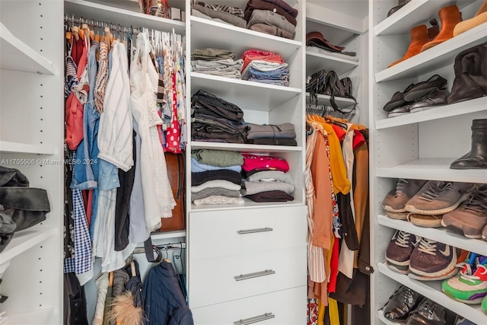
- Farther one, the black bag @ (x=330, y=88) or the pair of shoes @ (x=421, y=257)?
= black bag
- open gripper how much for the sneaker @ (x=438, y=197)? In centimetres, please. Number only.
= 10.7
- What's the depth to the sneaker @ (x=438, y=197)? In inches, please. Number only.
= 31.3
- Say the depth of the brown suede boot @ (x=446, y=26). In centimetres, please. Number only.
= 78.2
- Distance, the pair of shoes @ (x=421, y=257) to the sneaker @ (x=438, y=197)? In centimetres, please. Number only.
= 19.3
